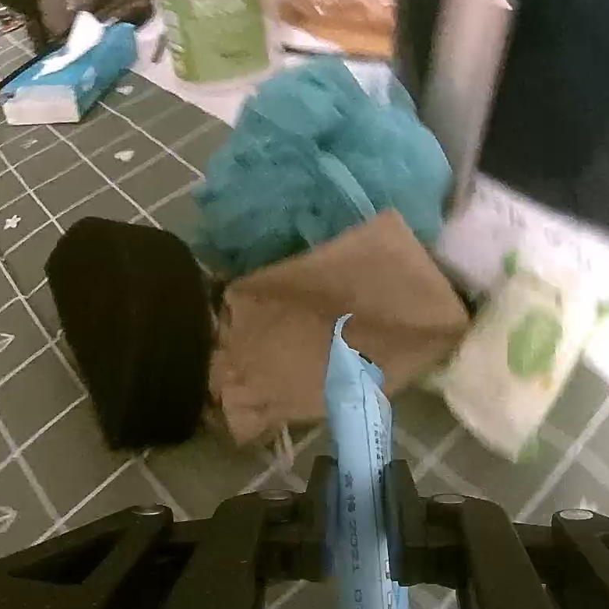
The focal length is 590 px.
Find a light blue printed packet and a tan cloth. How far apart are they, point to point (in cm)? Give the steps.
Light blue printed packet: pixel (370, 601), depth ≈ 12.5 cm
Tan cloth: pixel (374, 271), depth ≈ 24.0 cm
Gap in the image plane ≈ 8.7 cm
Depth gap = 24.0 − 12.5 = 11.5 cm
Total distance = √(gap in the image plane² + depth gap²) = √(8.7² + 11.5²) = 14.4 cm
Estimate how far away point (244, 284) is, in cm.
25.4
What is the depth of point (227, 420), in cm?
23.6
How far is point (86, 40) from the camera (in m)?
0.396
